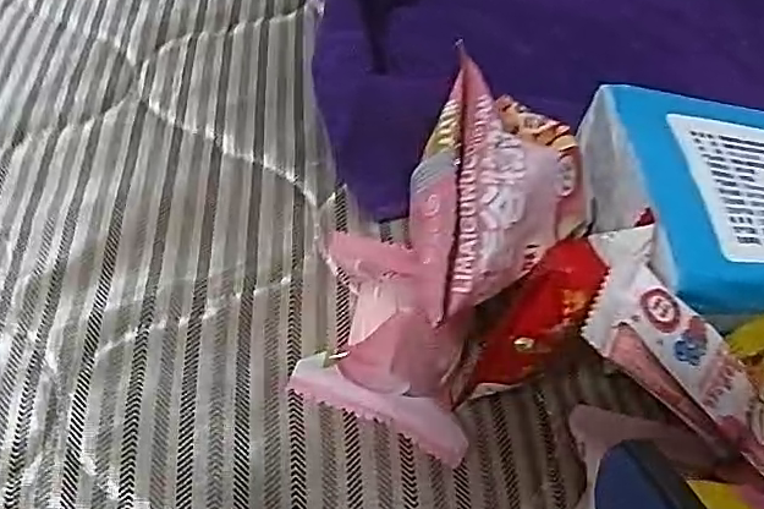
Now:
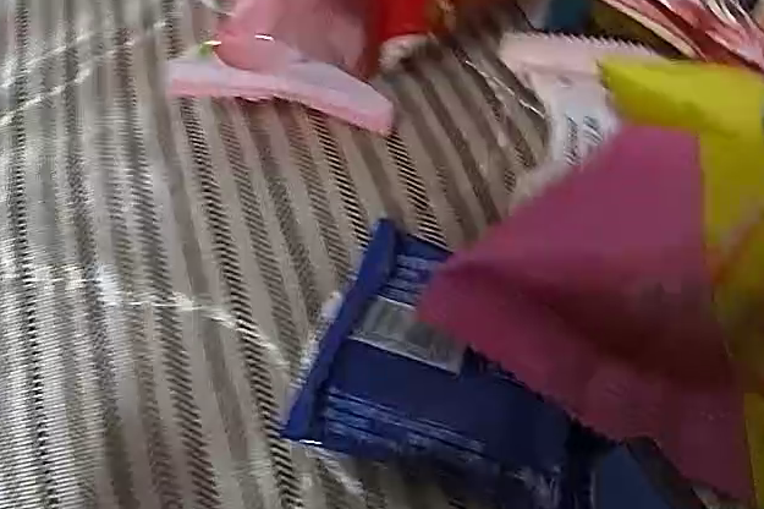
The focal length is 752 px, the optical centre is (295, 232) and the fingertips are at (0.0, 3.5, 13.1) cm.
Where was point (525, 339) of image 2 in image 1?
out of view
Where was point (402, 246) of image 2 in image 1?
out of view
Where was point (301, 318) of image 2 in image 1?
out of view
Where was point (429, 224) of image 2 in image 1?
out of view
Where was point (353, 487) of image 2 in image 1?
out of view
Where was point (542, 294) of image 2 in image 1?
out of view
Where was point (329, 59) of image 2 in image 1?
[429, 388]
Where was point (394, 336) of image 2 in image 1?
out of view
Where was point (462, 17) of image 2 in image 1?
[550, 369]
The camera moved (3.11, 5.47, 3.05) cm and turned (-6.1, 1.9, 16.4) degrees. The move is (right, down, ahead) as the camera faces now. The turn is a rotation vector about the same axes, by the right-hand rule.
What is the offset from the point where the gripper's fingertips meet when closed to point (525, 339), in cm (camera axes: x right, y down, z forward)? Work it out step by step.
Match in image 1: out of view, so can't triangulate
Depth ≈ 13.9 cm
Right of the camera ≈ 4.4 cm
Down from the camera ≈ 2.1 cm
From the fingertips = (right, down, depth) - fingertips = (4.4, 2.1, 13.9) - (0.0, 3.5, 13.1) = (4.4, -1.4, 0.8) cm
Would the fingertips close on that exact spot? maybe
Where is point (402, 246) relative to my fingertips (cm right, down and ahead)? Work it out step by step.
Match in image 1: out of view, so can't triangulate
Depth ≈ 16.2 cm
Right of the camera = (x - centre x) · depth / focal length = (402 - 295) · 16.2 / 752 = 2.3 cm
Down from the camera = (y - centre y) · depth / focal length = (246 - 232) · 16.2 / 752 = 0.3 cm
From the fingertips = (right, down, depth) - fingertips = (2.3, 0.3, 16.2) - (0.0, 3.5, 13.1) = (2.3, -3.2, 3.1) cm
Would the fingertips close on that exact spot? no
